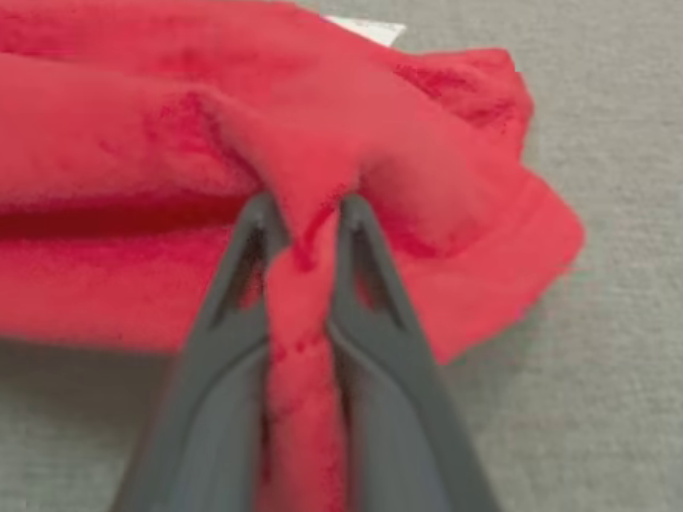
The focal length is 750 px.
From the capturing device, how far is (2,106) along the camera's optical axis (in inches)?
4.93

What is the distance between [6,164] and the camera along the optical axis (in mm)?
123

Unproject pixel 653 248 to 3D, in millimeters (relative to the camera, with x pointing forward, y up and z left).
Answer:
(205, 3, -84)

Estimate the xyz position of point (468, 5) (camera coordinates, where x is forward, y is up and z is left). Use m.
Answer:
(0.284, 0.098, -0.049)

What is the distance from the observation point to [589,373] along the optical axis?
0.590 ft

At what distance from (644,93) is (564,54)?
0.03 meters

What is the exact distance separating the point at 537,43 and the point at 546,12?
0.077 ft

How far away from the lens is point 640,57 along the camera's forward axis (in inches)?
10.45

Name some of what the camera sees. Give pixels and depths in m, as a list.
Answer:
- garment (29, 136): 0.122 m

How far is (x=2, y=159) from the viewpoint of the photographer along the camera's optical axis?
123mm

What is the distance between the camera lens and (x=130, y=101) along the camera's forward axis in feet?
0.39

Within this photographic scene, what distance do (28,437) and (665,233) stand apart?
0.17m

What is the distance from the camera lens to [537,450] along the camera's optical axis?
0.17 meters

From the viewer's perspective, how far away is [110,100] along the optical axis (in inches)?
4.76
